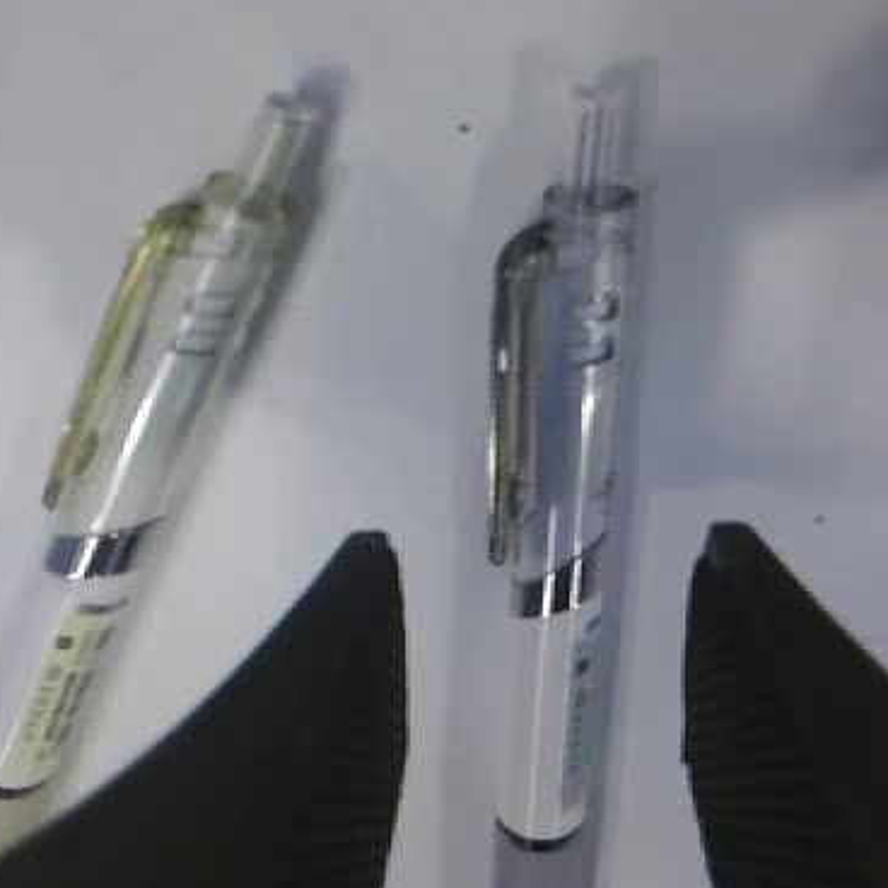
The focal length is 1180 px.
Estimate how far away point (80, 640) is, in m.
0.147
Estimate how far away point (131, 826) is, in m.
0.070
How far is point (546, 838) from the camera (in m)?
0.154
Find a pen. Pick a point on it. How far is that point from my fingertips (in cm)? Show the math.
Where the fingertips would meet: pixel (535, 561), depth ≈ 12.1 cm
Pen: pixel (561, 310), depth ≈ 13.4 cm
Ahead = object depth - fingertip depth = 13.4 - 12.1 = 1.3 cm
Right of the fingertips ≈ 0.3 cm
Down from the fingertips ≈ -2.6 cm
Straight-line distance = √(ahead² + right² + down²) = √(1.3² + 0.3² + (-2.6)²) = 2.9 cm
